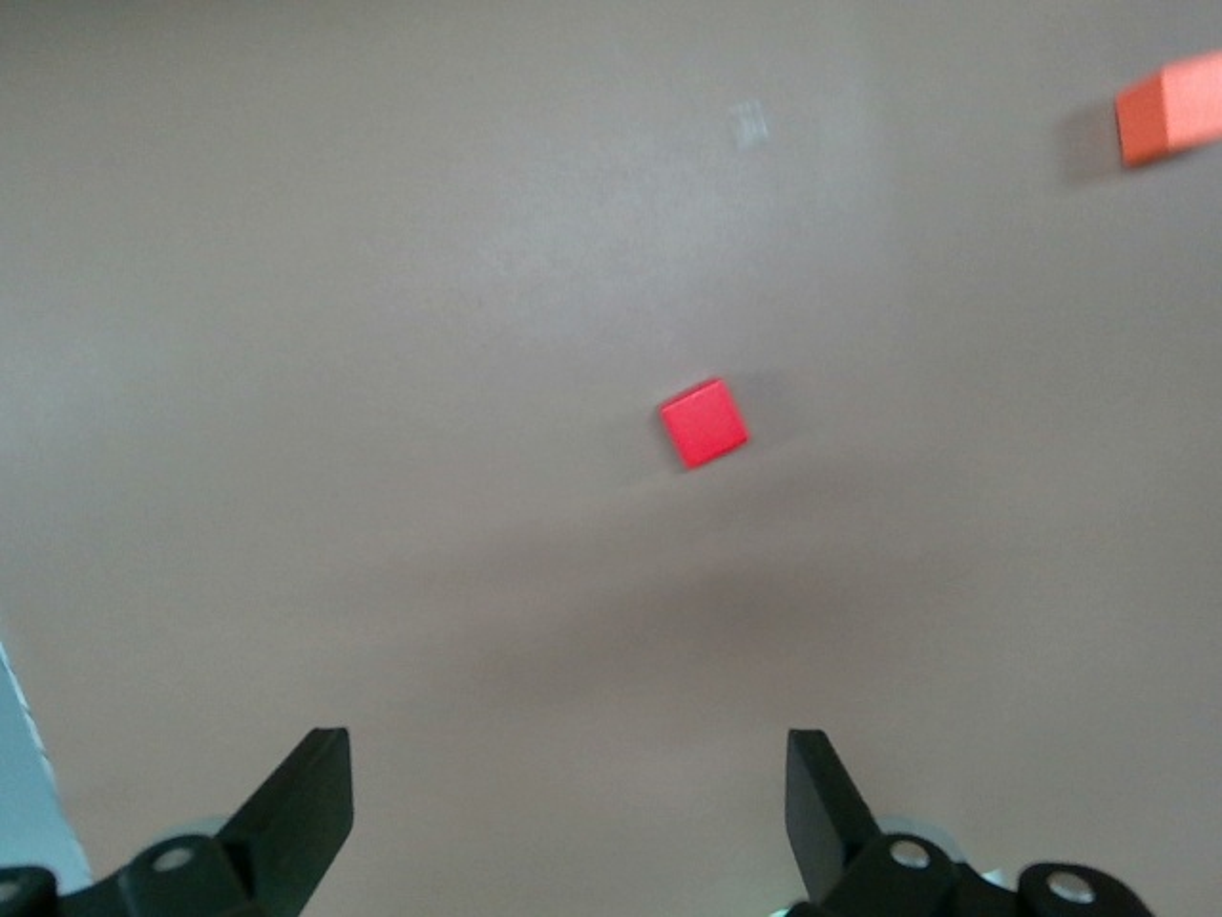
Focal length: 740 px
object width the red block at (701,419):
5 cm
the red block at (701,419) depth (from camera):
52 cm
